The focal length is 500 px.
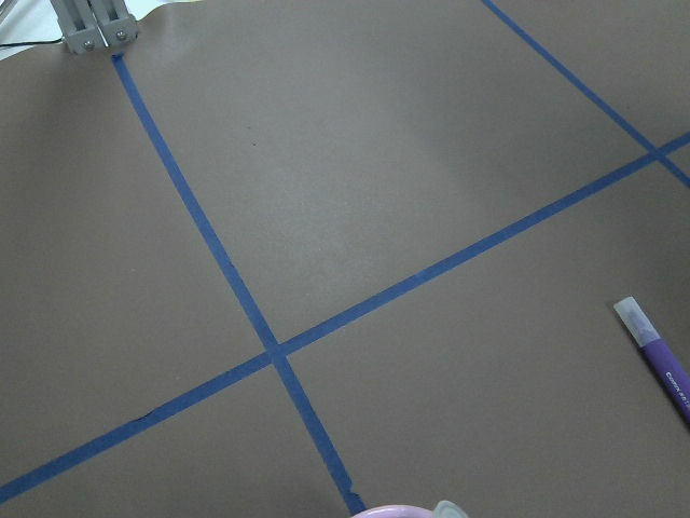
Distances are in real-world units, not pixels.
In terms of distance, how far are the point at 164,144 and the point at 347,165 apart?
0.542 ft

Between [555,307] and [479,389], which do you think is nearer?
[479,389]

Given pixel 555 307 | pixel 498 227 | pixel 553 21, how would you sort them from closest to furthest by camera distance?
pixel 555 307, pixel 498 227, pixel 553 21

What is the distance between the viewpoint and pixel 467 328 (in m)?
0.37

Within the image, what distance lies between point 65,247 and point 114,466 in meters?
0.18

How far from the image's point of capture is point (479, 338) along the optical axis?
36.8 cm

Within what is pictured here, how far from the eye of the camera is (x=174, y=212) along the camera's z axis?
0.41 metres

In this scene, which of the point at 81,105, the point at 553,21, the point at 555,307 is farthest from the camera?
the point at 553,21

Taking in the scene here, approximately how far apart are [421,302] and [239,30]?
355 millimetres

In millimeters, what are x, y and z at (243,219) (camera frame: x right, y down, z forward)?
(-84, -34, 411)

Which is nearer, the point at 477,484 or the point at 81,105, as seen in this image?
the point at 477,484

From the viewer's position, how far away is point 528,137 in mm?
470

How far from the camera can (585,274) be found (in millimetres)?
399

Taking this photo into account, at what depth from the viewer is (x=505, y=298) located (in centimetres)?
38.5

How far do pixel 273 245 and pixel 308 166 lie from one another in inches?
3.38

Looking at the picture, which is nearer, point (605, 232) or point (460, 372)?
point (460, 372)

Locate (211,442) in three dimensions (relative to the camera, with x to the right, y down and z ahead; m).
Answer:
(-0.086, 0.118, 0.325)

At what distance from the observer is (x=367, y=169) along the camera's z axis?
442 millimetres

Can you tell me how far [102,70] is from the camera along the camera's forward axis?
1.608 feet

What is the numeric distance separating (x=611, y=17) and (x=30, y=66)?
2.048 feet

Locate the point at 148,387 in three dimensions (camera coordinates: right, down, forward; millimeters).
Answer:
(-134, 86, 341)

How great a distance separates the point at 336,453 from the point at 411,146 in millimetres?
274

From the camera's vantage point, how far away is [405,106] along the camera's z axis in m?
0.48
